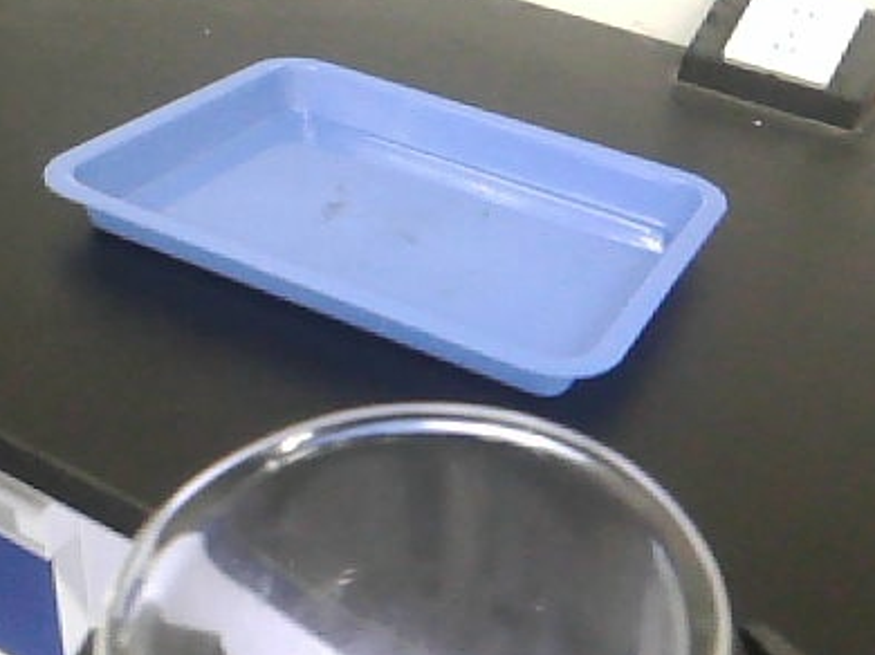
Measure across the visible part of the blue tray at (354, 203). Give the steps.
Actual size ~ 32.6 cm
Opposite edges: (114, 130), (661, 298)
Size in the image = sqrt((661 - 114)**2 + (298 - 130)**2) = 572 px
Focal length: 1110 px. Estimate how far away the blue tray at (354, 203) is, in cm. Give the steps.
Depth = focal length * actual size / size in the image = 1110 * 32.6 / 572 = 63.3 cm
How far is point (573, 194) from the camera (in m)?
0.710
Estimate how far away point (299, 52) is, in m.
0.865
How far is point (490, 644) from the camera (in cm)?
12.0
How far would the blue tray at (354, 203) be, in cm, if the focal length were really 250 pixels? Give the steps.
Depth = focal length * actual size / size in the image = 250 * 32.6 / 572 = 14.2 cm
